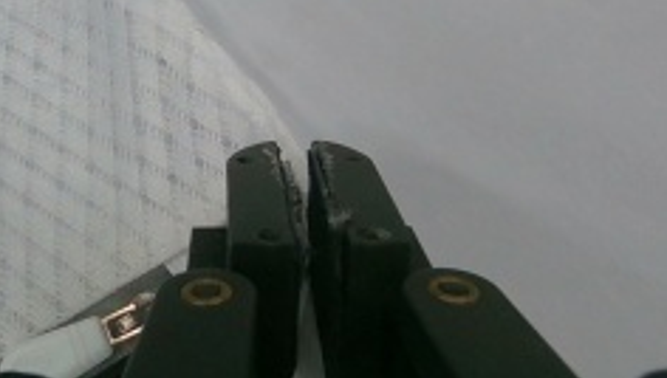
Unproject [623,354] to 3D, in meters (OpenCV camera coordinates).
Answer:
(0.049, 0.029, 0.113)

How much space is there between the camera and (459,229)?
0.120 meters

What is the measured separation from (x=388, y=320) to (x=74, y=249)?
0.199 feet

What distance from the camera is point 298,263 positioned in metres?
0.076

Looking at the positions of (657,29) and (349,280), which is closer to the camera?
(349,280)

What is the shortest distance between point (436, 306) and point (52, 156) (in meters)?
0.092

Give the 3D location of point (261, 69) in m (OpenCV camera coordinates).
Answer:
(-0.016, -0.026, 0.131)

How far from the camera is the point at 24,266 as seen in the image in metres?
0.106

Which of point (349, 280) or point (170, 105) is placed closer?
point (349, 280)

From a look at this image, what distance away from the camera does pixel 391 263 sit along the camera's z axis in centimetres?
7.6

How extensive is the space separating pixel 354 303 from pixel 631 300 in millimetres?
64

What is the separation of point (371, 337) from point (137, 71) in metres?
0.083

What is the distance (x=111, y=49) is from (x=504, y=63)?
85 millimetres

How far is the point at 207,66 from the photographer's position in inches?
5.14

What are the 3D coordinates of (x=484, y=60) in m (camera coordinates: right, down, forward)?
(0.031, -0.027, 0.132)

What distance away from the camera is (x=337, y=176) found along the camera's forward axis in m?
0.088

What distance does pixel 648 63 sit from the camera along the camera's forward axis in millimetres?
132

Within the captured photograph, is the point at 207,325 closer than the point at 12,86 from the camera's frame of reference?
Yes

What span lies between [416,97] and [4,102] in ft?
0.293

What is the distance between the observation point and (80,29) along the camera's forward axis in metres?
0.134

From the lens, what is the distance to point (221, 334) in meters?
0.062
